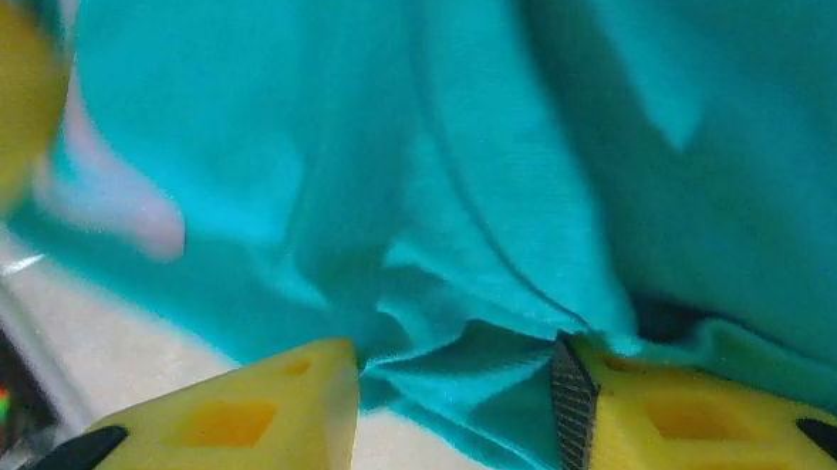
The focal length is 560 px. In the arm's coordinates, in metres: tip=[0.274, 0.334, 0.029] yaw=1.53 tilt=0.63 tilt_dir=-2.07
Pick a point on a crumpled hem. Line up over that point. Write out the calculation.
Crumpled hem: at (455, 359)
Where the gripper would land: (487, 338)
Gap right in the picture ≈ -0.006 m
Gap up in the picture ≈ -0.005 m
Picture right, in the arm's axes = (cos(yaw), sin(yaw)) = (cos(1.53), sin(1.53)) = (0.041, 0.999)
Picture up, in the arm's axes = (-sin(yaw), cos(yaw)) = (-0.999, 0.041)
Move = gap right × picture right + gap up × picture up = -0.006 × (0.041, 0.999) + (-0.005) × (-0.999, 0.041) = (0.005, -0.006) m
New position = tip + move = (0.274, 0.334) + (0.005, -0.006) = (0.279, 0.328) m
Distance to move = √(0.005² + (-0.006)²) = 0.008 m
Already lined up (within 0.02 m)? 0.008 < 0.02, so yes
